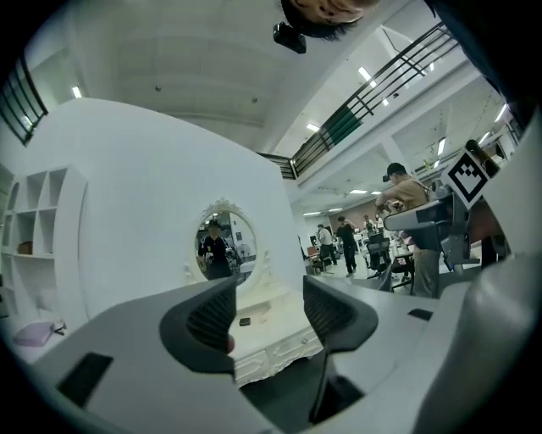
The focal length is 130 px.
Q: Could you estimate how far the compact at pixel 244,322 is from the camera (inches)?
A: I'd estimate 27.5 inches.
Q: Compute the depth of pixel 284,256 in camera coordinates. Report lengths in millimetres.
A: Somewhere near 1141 millimetres.
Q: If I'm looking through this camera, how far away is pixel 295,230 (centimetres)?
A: Somewhere near 132.3 centimetres.
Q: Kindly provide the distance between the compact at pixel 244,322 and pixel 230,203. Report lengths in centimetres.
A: ~91.1 centimetres
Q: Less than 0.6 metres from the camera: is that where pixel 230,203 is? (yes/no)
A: no
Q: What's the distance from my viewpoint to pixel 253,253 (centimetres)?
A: Roughly 104.6 centimetres.
